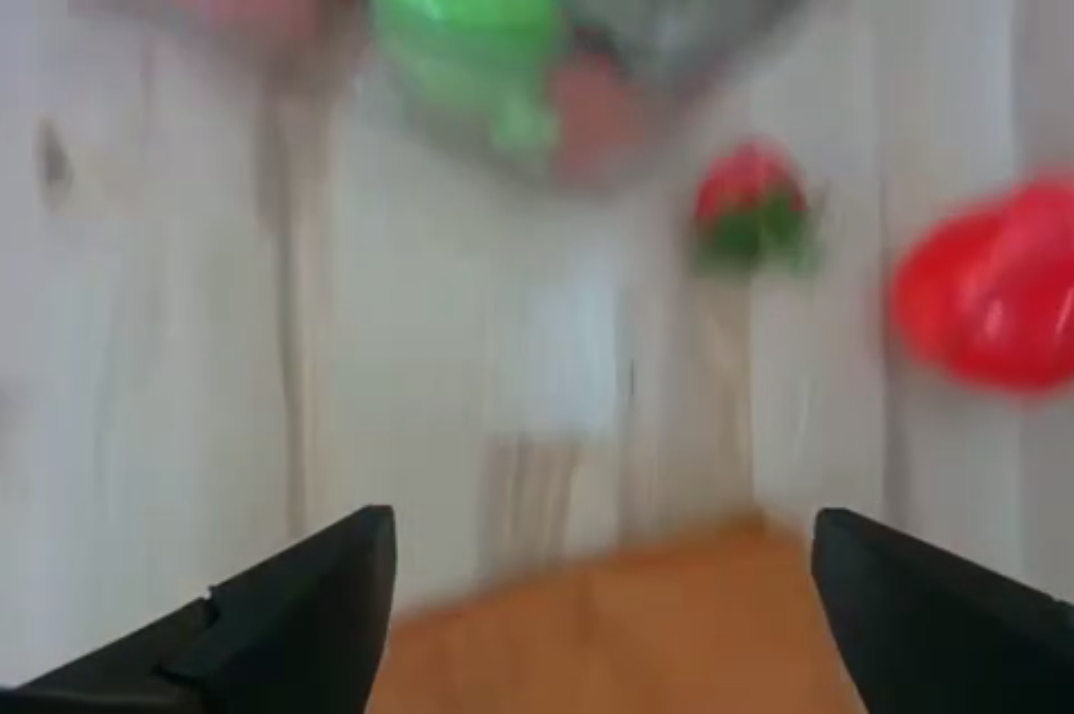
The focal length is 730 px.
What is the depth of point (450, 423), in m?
0.227
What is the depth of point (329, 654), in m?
0.080
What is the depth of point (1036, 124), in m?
0.238
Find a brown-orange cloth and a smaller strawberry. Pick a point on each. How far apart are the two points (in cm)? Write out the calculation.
Brown-orange cloth: pixel (627, 683), depth: about 21.9 cm
Smaller strawberry: pixel (756, 216), depth: about 20.5 cm
Difference across the image: about 14.1 cm
Depth difference = 21.9 - 20.5 = 1.4 cm
Straight-line distance = sqrt(difference across the image^2 + depth difference^2) = sqrt(14.1^2 + 1.4^2) = 14.2 cm
